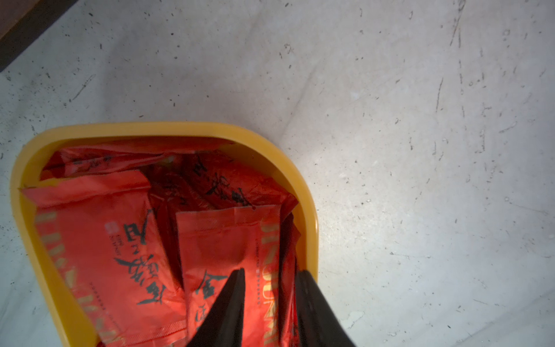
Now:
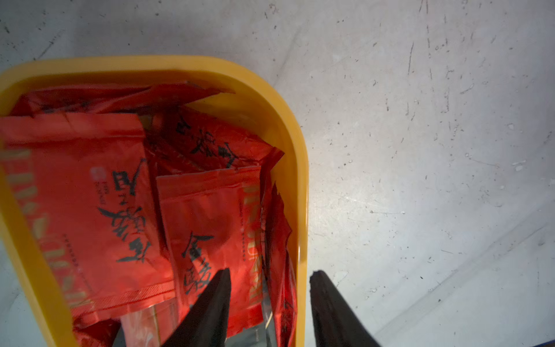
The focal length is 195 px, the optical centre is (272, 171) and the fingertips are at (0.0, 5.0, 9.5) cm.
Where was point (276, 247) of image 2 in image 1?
[289, 290]
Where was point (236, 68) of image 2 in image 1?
[239, 131]
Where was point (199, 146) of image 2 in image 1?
[214, 188]
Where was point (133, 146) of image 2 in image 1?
[140, 197]
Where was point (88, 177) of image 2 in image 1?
[104, 231]
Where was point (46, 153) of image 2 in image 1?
[69, 214]
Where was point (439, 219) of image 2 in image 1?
[471, 267]
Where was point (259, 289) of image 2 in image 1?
[274, 336]
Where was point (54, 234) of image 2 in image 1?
[83, 284]
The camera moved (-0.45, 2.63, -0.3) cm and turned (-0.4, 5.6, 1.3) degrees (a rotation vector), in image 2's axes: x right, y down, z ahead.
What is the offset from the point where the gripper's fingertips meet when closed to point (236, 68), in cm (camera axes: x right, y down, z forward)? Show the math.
Match in image 1: (239, 131)
Lens distortion: small
Corrected for the turn = (239, 131) rotated by (0.4, -5.6, -1.3) degrees = (218, 130)
Disparity in y = 130 - 68 = 62 px
Pixels from centre = 130 - 171 = -41 px
Depth = (focal length × move down - pixels from centre × move ahead) / disparity = (195 × 2.63 - (-41) × (-0.3)) / 62 = (512.85 - 12.3) / 62 = 500.55 / 62 = 8.1 cm
Right of the camera ≈ -1.5 cm
Down from the camera ≈ -4.0 cm
From the fingertips = (right, down, depth) - fingertips = (-1.5, -4.0, 8.1) - (0.0, 5.0, 9.5) = (-1.5, -9.0, -1.4) cm
Between the fingers? no
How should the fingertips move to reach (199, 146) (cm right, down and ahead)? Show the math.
Match in image 1: (214, 188)
Lens distortion: small
Corrected for the turn = (214, 188) rotated by (0.4, -5.6, -1.3) degrees = (193, 189)
Disparity in y = 189 - 146 = 43 px
Pixels from centre = 189 - 171 = 18 px
Depth = (focal length × move down - pixels from centre × move ahead) / disparity = (195 × 2.63 - 18 × (-0.3)) / 43 = (512.85 - (-5.4)) / 43 = 518.25 / 43 = 12.1 cm
Right of the camera = (x - centre x) × depth / focal length = (199 - 272) × 12.1 / 195 = -4.5 cm
Down from the camera = (y - centre y) × depth / focal length = (146 - 171) × 12.1 / 195 = -1.6 cm
From the fingertips = (right, down, depth) - fingertips = (-4.5, -1.6, 12.1) - (0.0, 5.0, 9.5) = (-4.5, -6.6, 2.6) cm
Between the fingers? no
